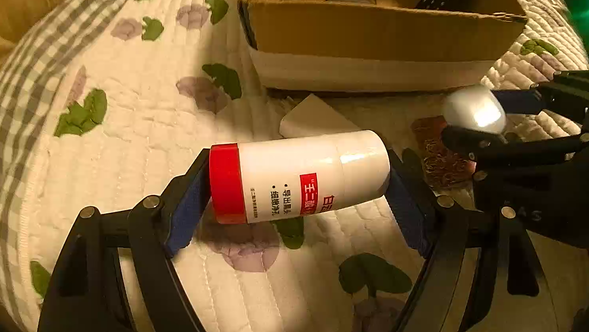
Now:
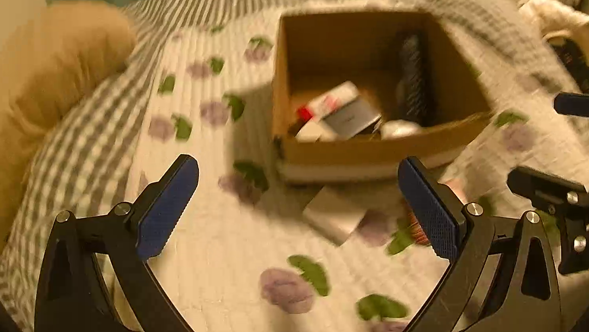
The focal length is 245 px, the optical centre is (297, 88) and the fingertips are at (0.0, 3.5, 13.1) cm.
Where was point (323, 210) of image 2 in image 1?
[308, 124]
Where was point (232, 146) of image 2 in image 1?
[206, 49]
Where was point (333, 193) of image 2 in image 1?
[322, 103]
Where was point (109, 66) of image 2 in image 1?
out of view
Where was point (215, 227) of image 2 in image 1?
[160, 134]
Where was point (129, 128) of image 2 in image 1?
[93, 28]
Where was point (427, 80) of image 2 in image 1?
out of view
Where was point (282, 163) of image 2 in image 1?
[252, 51]
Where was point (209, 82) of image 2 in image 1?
out of view
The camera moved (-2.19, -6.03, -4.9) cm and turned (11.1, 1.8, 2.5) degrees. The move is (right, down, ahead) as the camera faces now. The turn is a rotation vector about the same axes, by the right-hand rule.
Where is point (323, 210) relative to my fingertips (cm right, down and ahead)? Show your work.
Same point in image 1: (308, 124)
Lens distortion: too large to triangulate
Depth ≈ 21.9 cm
Right of the camera ≈ 2.6 cm
Down from the camera ≈ 12.0 cm
Offset = (right, down, depth) - fingertips = (2.6, 12.0, 21.9) - (0.0, 3.5, 13.1) = (2.6, 8.5, 8.8) cm
Between the fingers? no
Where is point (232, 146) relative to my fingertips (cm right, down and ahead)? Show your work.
Same point in image 1: (206, 49)
Lens distortion: too large to triangulate
Depth ≈ 28.0 cm
Right of the camera ≈ -7.7 cm
Down from the camera ≈ 7.0 cm
Offset = (right, down, depth) - fingertips = (-7.7, 7.0, 28.0) - (0.0, 3.5, 13.1) = (-7.7, 3.5, 14.9) cm
Between the fingers? no
